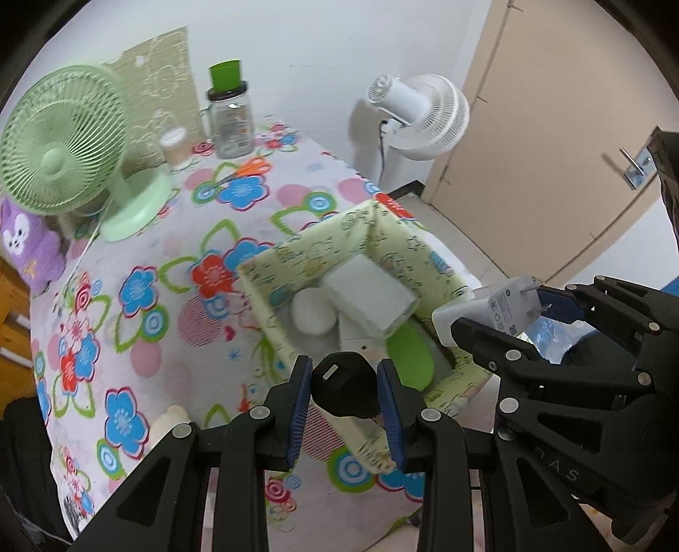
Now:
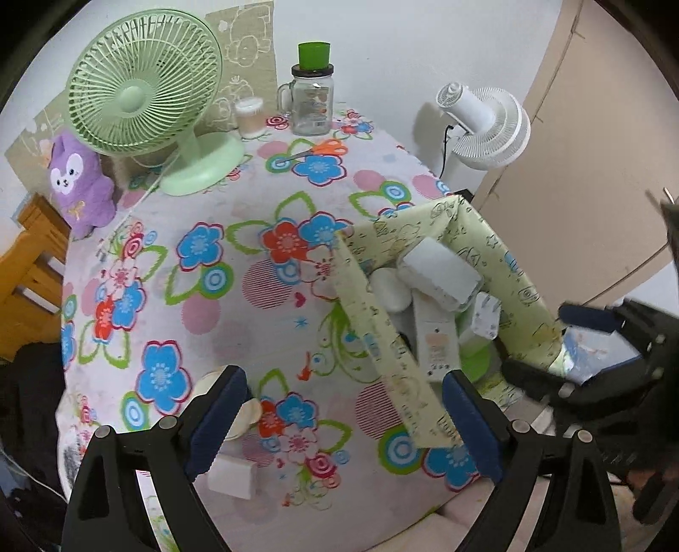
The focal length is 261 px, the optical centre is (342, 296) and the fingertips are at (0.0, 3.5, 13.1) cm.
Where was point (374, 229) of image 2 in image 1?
[277, 256]
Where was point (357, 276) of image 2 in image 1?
[261, 310]
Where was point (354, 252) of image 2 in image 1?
[263, 282]
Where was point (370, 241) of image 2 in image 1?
[277, 268]
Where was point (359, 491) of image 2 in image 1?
[318, 511]
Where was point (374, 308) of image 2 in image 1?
[278, 343]
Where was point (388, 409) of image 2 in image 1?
[329, 432]
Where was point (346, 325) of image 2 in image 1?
[275, 353]
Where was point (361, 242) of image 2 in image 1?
[267, 272]
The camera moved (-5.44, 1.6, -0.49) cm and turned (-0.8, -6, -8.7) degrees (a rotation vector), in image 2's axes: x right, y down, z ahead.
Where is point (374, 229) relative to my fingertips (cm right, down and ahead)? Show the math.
Match in image 1: (277, 256)
Lens distortion: small
Corrected for the turn = (277, 256) rotated by (0.8, 6, 8.7) degrees = (312, 246)
Disparity in x = 312 - 374 = -62 px
Pixels from centre = 312 - 342 = -30 px
Depth = (focal length * move right - pixels from centre * move ahead) / disparity = (261 * (-5.44) - (-30) * (-0.49)) / (-62) = (-1419.84 - 14.7) / (-62) = -1434.54 / (-62) = 23.1 cm
Right of the camera ≈ 2.9 cm
Down from the camera ≈ -6.1 cm
From the fingertips = (right, down, depth) - fingertips = (2.9, -6.1, 23.1) - (0.0, 3.5, 13.1) = (2.9, -9.6, 10.0) cm
Between the fingers? no
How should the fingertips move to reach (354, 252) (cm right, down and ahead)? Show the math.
Match in image 1: (263, 282)
Lens distortion: small
Corrected for the turn = (263, 282) rotated by (0.8, 6, 8.7) degrees = (295, 269)
Disparity in x = 295 - 354 = -59 px
Pixels from centre = 295 - 342 = -47 px
Depth = (focal length * move right - pixels from centre * move ahead) / disparity = (261 * (-5.44) - (-47) * (-0.49)) / (-59) = (-1419.84 - 23.03) / (-59) = -1442.87 / (-59) = 24.5 cm
Right of the camera = (x - centre x) * depth / focal length = (354 - 342) * 24.5 / 261 = 1.1 cm
Down from the camera = (y - centre y) * depth / focal length = (252 - 296) * 24.5 / 261 = -4.1 cm
From the fingertips = (right, down, depth) - fingertips = (1.1, -4.1, 24.5) - (0.0, 3.5, 13.1) = (1.1, -7.6, 11.4) cm
Between the fingers? no
